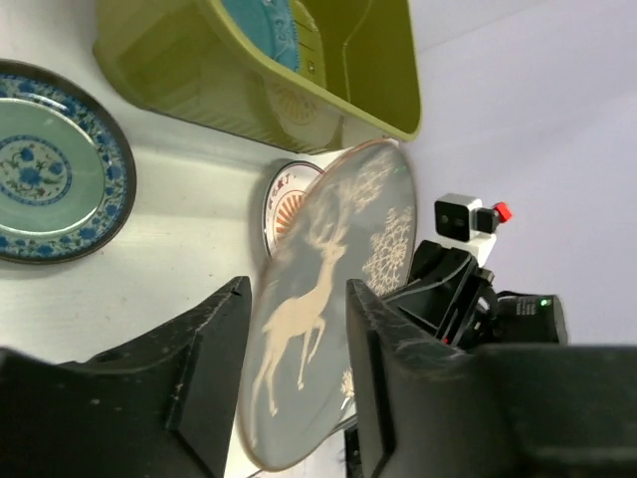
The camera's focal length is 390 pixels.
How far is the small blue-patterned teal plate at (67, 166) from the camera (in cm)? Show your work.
Real size ≈ 14.4 cm
Opposite edges: (68, 81), (68, 260)
Size in the image = 260 − 81 = 179 px
Depth = focal length × real size / size in the image = 390 × 14.4 / 179 = 31.4 cm
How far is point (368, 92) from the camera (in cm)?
56.4
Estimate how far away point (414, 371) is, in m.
0.061
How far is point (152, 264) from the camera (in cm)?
36.9
